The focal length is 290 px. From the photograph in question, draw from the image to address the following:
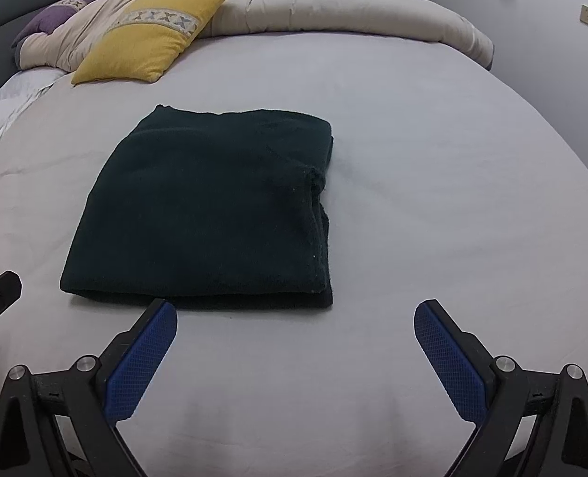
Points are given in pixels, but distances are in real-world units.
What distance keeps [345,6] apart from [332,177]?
0.68 m

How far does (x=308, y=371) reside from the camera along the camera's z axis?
0.596 feet

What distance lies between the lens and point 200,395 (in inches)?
6.70

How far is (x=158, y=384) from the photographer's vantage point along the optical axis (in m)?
0.17

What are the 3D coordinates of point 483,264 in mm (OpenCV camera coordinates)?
(177, 27, 226)

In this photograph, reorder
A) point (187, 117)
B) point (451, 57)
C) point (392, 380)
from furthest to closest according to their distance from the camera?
point (451, 57)
point (187, 117)
point (392, 380)

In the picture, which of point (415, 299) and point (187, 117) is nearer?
point (415, 299)

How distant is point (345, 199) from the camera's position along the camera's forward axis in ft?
0.91

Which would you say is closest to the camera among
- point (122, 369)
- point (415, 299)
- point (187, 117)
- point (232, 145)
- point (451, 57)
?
point (122, 369)

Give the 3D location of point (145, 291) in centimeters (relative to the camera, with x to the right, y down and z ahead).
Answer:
(-11.6, 4.3, 20.1)

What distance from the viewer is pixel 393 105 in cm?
40.3

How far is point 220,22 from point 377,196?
766 mm

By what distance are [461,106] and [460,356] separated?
0.50 meters

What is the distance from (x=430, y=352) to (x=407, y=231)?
6.71 inches

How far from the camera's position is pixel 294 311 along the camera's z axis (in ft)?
0.68

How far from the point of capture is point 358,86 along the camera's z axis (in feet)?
1.46

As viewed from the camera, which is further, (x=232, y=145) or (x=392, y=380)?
(x=232, y=145)

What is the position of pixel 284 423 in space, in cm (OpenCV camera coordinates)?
(-0.7, 12.1, 15.9)

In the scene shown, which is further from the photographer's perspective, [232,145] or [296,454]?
[232,145]

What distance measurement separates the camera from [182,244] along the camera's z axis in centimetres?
21.4

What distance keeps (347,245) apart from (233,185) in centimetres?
11.3

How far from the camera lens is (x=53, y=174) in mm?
331

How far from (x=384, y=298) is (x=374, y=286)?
13mm
